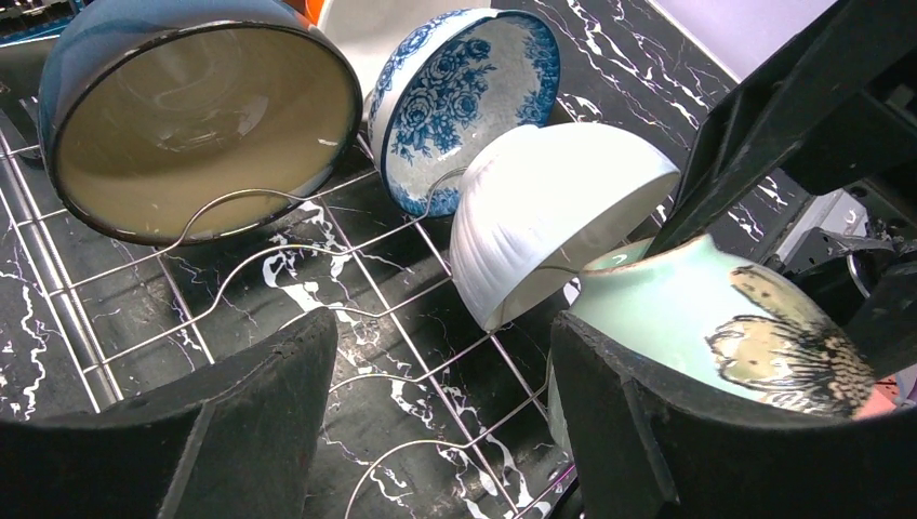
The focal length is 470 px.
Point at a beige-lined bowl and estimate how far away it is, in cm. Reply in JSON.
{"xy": [194, 131], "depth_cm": 21.4}
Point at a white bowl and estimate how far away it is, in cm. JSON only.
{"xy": [552, 207], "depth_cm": 18.2}
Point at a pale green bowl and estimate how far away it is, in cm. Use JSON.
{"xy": [692, 314], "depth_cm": 15.7}
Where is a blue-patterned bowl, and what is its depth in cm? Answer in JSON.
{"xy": [454, 103], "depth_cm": 28.9}
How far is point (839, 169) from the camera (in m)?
0.18
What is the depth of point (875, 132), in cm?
16.6
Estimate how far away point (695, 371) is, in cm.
14.8
